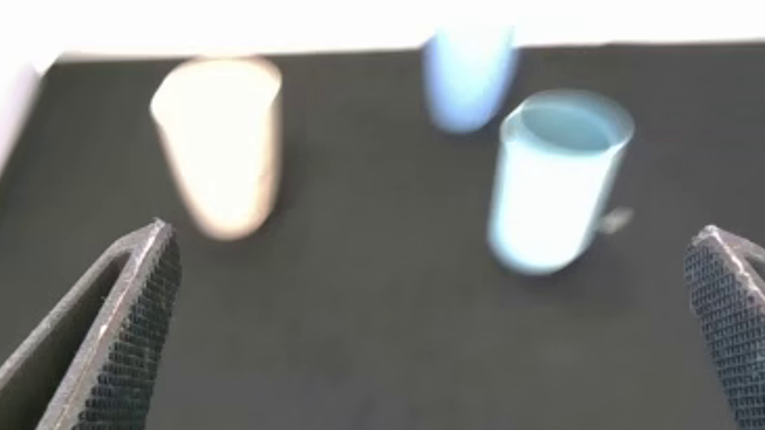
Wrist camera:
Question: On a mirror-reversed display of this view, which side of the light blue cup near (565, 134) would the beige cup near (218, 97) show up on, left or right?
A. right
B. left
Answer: A. right

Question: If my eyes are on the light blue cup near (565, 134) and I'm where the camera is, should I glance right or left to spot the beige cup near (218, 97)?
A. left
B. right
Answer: A. left

